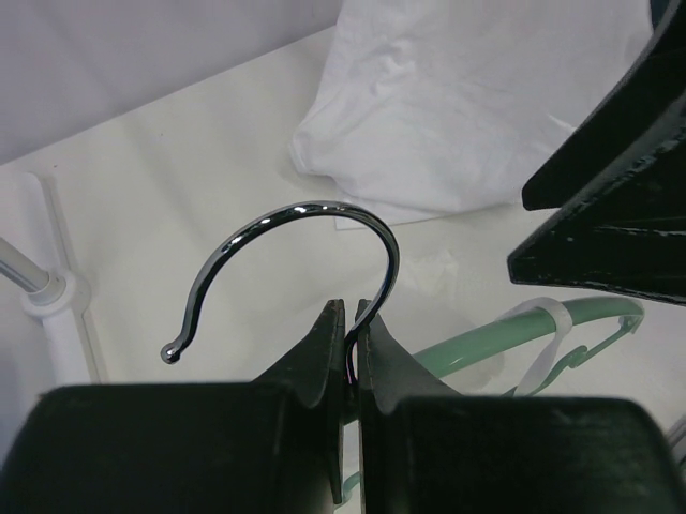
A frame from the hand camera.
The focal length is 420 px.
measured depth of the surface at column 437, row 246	47.3 cm.
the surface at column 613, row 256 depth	13.8 cm.
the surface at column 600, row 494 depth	2.9 cm.
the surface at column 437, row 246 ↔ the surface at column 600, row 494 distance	45.3 cm.
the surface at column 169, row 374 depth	40.5 cm.
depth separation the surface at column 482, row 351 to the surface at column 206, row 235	33.6 cm.
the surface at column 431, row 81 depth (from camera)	47.1 cm.
